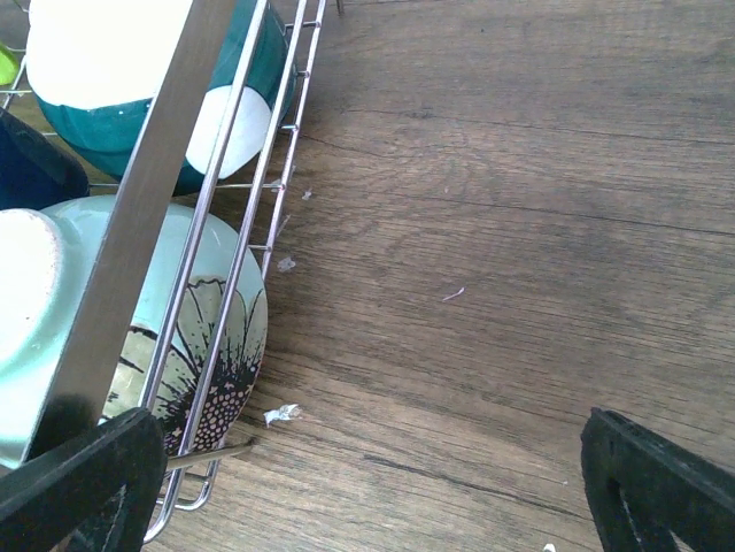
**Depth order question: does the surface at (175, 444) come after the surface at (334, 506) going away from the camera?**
no

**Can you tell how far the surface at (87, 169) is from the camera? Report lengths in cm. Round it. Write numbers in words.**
twenty-seven centimetres

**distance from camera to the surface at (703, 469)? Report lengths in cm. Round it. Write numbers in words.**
seven centimetres

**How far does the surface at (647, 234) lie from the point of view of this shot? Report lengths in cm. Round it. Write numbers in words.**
seventeen centimetres

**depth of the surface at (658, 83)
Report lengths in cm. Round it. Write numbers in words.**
nineteen centimetres

